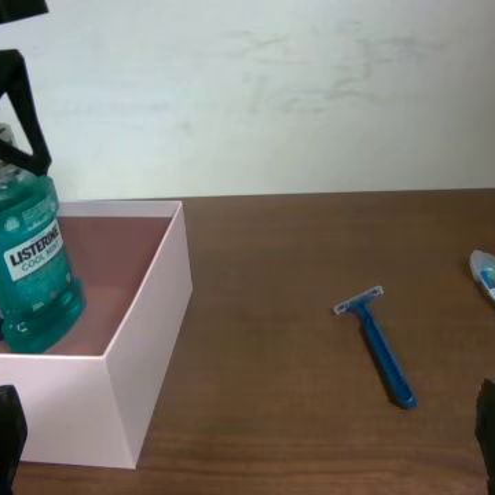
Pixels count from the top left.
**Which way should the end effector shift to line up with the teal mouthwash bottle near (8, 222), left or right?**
left

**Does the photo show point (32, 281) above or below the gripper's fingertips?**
above

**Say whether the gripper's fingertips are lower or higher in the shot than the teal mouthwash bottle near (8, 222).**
lower

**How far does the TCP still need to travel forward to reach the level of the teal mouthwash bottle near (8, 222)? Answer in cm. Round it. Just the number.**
21

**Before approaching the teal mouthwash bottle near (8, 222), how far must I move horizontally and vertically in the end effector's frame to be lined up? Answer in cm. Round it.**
left 16; down 4

